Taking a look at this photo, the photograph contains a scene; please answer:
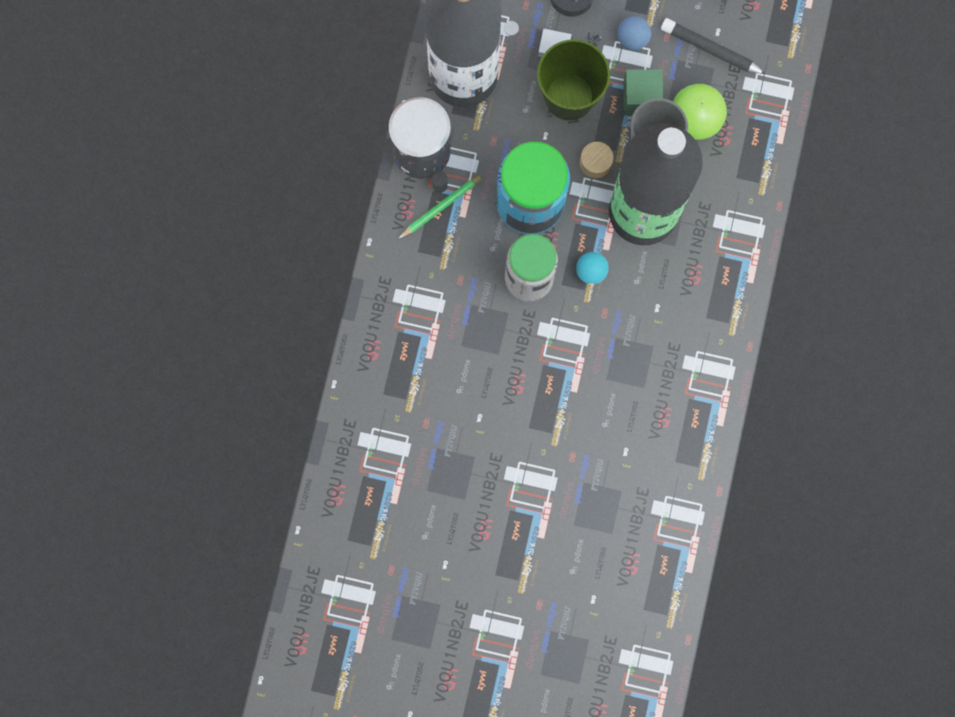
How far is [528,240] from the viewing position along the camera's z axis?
7.005 ft

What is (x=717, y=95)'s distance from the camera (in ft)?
7.340

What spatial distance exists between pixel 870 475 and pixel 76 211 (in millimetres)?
1445

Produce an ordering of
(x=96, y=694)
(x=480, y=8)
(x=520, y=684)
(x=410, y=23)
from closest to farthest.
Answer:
1. (x=480, y=8)
2. (x=520, y=684)
3. (x=96, y=694)
4. (x=410, y=23)

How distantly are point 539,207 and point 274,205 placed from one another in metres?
1.100

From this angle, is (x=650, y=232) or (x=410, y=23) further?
(x=410, y=23)

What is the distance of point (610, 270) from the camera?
7.402ft

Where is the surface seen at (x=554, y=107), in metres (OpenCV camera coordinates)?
(0.095, -0.309, 2.230)

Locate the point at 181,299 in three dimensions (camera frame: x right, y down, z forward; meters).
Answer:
(-0.513, -0.103, 3.119)

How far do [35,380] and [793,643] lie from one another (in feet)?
4.472

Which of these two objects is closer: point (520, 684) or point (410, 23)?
point (520, 684)

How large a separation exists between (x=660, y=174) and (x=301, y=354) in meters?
1.229

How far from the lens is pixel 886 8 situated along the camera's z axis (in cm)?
321.6

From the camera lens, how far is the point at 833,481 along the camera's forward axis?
307.6 cm

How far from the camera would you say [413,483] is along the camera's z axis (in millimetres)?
2210

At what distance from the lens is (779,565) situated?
10.012ft

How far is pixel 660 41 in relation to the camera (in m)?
2.306
